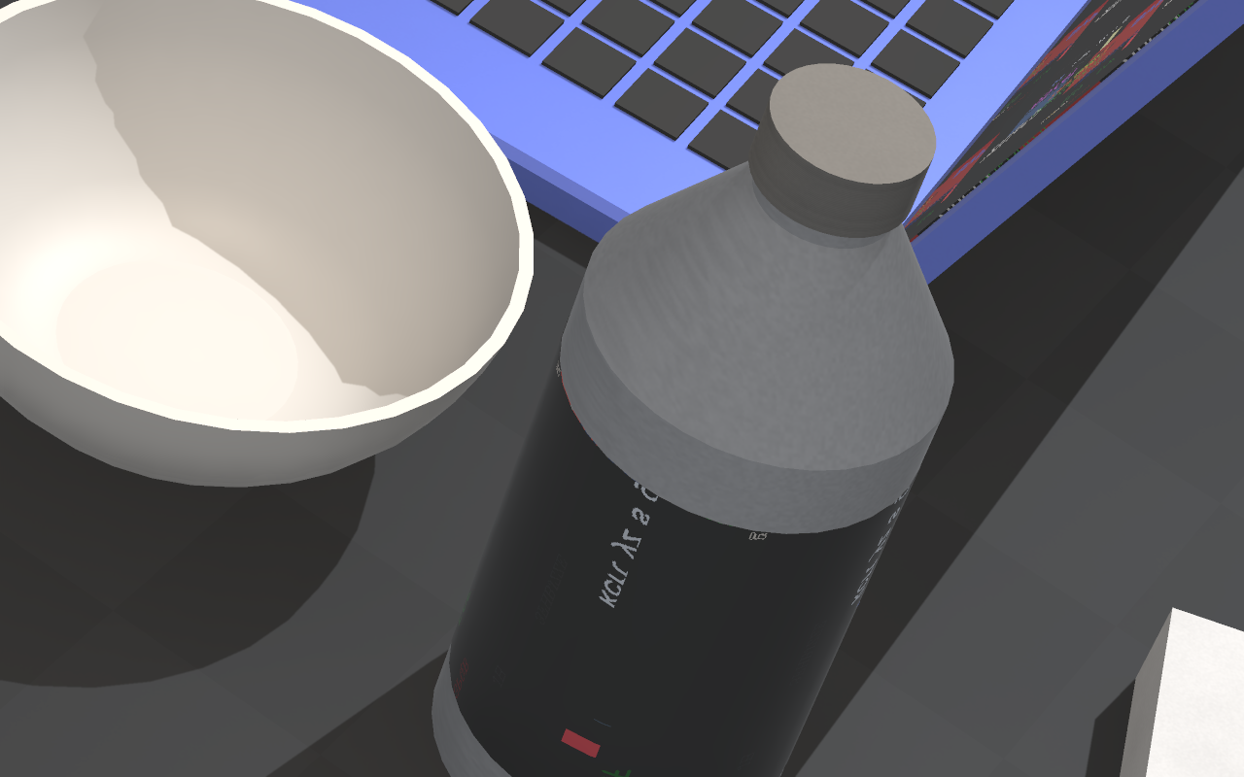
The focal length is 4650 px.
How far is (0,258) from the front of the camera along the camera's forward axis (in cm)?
94.9

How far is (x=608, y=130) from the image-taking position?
1023mm

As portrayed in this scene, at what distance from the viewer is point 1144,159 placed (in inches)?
42.70

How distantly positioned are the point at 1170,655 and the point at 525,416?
143 mm

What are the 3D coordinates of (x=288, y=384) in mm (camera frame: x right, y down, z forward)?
(-68, -1, 953)

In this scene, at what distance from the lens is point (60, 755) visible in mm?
875

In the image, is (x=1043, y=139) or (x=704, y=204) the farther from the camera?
(x=1043, y=139)

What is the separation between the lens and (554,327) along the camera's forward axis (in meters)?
0.99

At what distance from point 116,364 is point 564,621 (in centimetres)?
13.9

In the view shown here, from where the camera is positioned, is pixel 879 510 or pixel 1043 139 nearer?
pixel 879 510

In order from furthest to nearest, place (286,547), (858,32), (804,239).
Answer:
(858,32) > (286,547) > (804,239)

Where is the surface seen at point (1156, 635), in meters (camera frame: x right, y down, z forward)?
(0.112, 0.052, 0.975)

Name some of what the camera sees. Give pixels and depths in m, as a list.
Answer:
- bowl (241, 237): 0.977 m

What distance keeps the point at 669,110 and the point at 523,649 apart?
0.20m

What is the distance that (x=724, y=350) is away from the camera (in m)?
0.81

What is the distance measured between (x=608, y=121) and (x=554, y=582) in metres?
0.20

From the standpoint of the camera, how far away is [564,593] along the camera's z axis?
0.85 meters

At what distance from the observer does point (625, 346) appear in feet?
2.68
